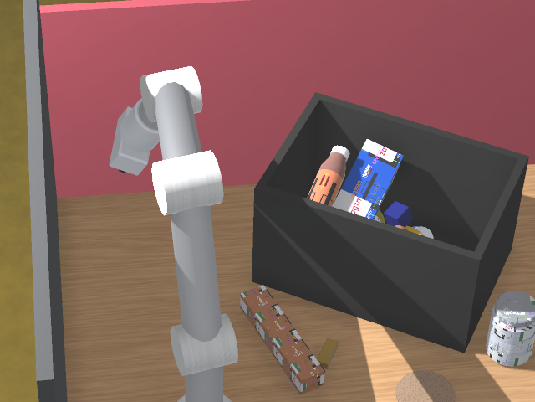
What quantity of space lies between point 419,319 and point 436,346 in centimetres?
5.7

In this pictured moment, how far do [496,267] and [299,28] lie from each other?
1.939 ft

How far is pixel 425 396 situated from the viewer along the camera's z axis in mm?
2609

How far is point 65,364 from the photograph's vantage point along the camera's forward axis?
8.670 feet

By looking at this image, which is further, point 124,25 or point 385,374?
point 124,25

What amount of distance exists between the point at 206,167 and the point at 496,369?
26.84 inches

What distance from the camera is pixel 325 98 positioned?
2.789 m

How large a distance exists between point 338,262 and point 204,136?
0.581 metres

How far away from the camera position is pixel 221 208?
2.905 m

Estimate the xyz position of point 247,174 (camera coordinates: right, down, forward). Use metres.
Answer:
(-0.039, -0.052, 3.228)

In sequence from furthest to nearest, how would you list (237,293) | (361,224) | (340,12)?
(340,12), (237,293), (361,224)

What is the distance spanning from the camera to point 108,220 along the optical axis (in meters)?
2.877

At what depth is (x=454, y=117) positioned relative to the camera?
10.471ft

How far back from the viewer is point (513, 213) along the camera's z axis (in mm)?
2733

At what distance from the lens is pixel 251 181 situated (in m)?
3.242

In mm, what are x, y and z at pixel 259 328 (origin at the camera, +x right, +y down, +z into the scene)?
(-13, 209, 2683)
